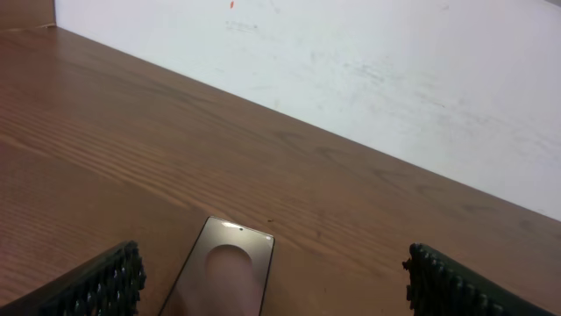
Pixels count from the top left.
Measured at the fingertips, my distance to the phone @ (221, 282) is 18.9 cm.
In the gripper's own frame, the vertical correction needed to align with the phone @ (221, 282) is 14.2 cm down.
